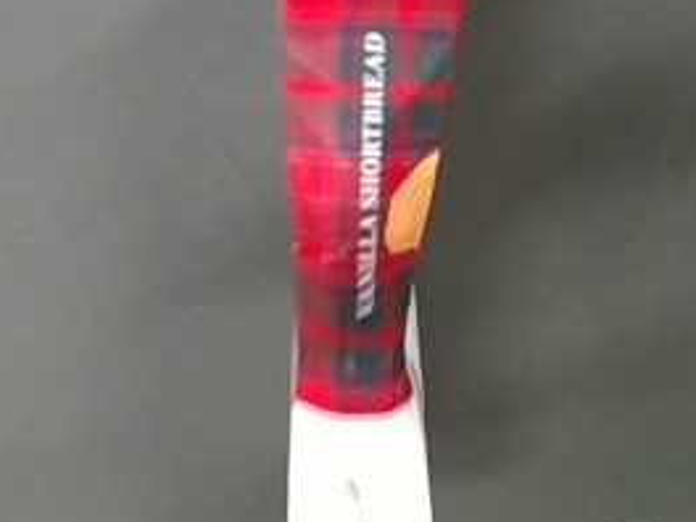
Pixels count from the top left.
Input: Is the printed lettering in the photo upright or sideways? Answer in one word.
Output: Sideways
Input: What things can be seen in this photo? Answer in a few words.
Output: A shortbread package, a white object, a grey surface
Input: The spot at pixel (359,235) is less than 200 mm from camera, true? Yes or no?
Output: no
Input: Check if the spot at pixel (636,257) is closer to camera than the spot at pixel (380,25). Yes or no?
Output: no
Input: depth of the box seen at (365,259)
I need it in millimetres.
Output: 248 mm
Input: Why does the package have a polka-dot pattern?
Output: The package doesn't have polka dots; it has a plaid pattern.
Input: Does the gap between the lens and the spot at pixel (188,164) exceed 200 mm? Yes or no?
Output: yes
